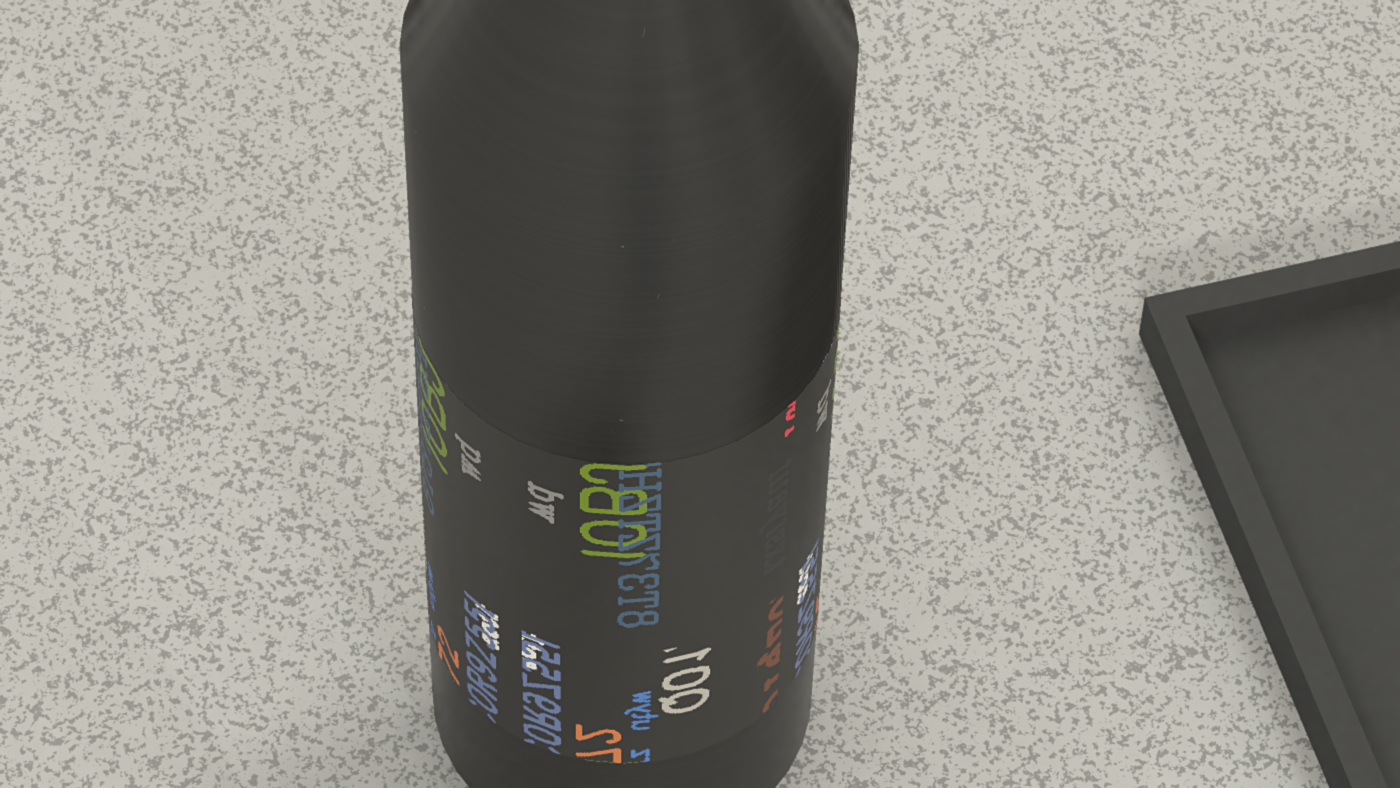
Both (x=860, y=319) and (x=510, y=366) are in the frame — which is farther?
(x=860, y=319)

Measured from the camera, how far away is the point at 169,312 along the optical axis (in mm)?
1148

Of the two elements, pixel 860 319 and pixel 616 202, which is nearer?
pixel 616 202

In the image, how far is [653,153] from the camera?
867 millimetres

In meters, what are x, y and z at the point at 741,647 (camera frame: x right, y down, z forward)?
(0.009, 0.054, 1.007)

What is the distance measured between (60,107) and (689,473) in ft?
0.995

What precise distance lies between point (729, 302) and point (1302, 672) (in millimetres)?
235

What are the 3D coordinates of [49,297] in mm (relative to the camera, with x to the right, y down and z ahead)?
(-159, -24, 1150)

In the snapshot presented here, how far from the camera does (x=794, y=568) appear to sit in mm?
1002

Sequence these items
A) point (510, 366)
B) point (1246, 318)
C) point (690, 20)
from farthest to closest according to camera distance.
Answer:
point (1246, 318), point (510, 366), point (690, 20)

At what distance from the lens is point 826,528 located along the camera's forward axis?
1115 mm

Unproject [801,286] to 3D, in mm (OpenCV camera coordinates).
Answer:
(20, -21, 915)

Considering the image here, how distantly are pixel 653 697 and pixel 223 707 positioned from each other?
12.5cm

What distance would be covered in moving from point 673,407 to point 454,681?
0.142 metres

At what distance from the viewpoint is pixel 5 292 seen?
1.151 metres

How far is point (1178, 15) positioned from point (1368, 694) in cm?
20.9

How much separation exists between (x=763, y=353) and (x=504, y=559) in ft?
0.290

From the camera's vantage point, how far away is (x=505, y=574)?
98.3 centimetres

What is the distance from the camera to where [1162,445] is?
113.1cm

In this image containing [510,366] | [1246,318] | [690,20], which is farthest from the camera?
[1246,318]

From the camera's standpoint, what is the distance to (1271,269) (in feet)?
3.752

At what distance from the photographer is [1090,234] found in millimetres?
1168
